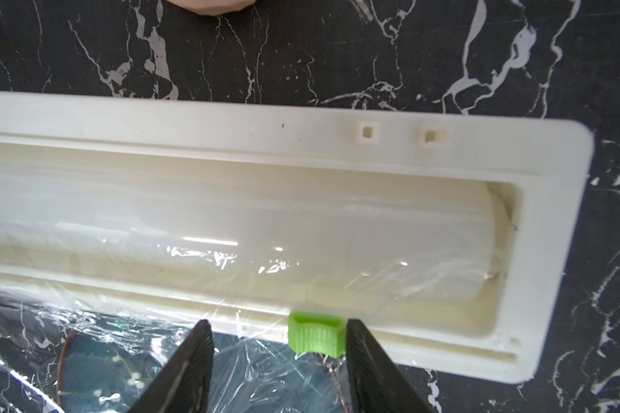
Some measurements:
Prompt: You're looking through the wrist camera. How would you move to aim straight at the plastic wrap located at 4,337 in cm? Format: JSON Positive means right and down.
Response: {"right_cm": -24.4, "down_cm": 12.5}

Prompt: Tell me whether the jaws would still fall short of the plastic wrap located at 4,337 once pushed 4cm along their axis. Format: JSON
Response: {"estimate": true}

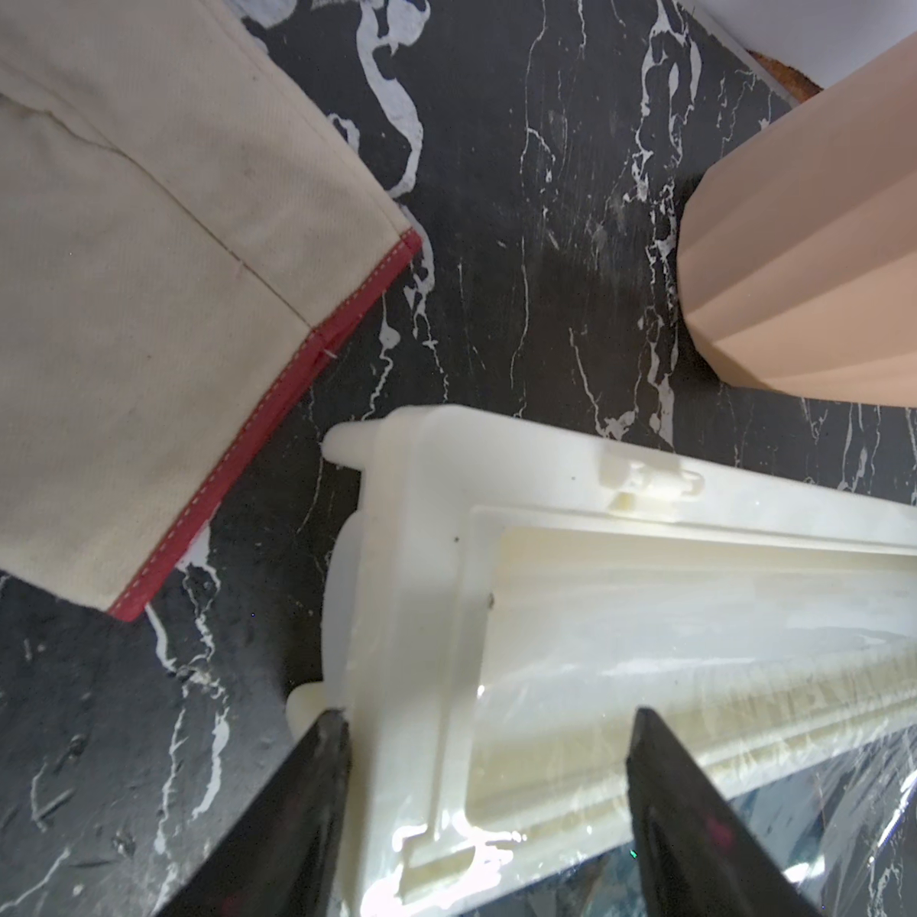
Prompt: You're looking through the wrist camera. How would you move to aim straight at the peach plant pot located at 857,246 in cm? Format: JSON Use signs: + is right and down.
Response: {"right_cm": 11.9, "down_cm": -6.8}

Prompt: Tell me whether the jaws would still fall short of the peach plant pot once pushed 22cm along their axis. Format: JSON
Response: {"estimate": false}

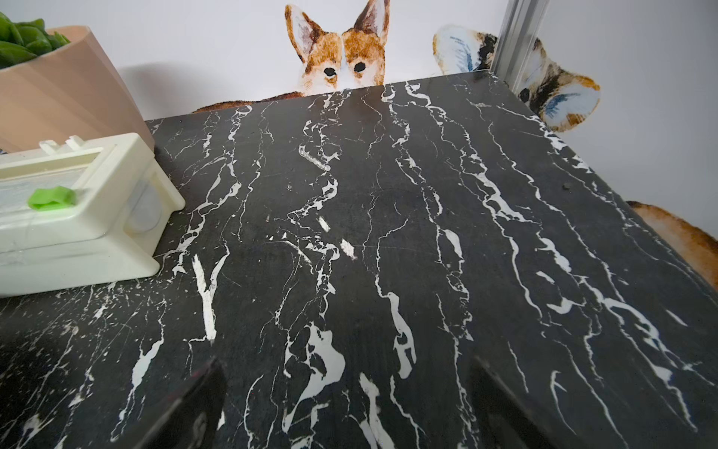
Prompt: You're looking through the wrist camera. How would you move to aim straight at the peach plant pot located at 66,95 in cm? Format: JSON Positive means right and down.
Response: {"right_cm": -25.9, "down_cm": -8.6}

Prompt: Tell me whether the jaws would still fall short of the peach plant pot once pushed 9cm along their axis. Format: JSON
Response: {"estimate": true}

